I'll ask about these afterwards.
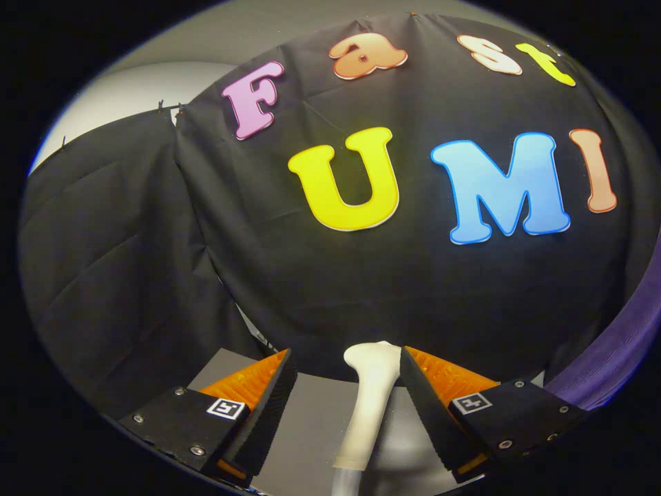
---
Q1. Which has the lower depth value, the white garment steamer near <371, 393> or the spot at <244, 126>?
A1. the white garment steamer near <371, 393>

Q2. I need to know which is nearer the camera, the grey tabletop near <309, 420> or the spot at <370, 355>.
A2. the grey tabletop near <309, 420>

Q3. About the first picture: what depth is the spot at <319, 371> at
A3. 34.8 in

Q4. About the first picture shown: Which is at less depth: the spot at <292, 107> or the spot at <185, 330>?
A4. the spot at <292, 107>

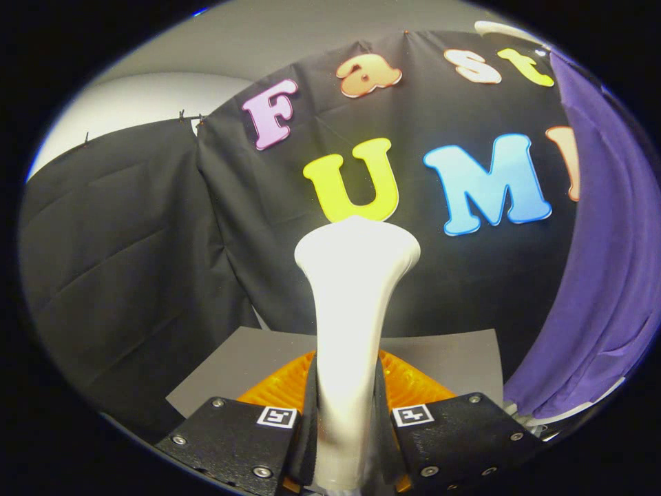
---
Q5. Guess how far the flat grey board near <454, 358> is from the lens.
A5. 8.8 in

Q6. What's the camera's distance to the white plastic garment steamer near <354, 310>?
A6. 4.6 in

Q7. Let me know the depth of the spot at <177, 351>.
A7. 27.0 in

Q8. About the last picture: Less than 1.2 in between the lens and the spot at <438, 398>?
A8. nope

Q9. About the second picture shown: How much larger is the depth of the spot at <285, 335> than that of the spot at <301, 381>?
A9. 12.3 in

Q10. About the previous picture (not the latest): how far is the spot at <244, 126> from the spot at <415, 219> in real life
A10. 25.7 in

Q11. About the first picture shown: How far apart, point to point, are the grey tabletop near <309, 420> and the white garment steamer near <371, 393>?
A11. 4.1 in

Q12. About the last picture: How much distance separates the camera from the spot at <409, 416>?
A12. 2.1 in

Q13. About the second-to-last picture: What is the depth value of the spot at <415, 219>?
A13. 22.2 in

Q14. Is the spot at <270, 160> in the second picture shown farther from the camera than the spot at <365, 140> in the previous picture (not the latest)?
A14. yep

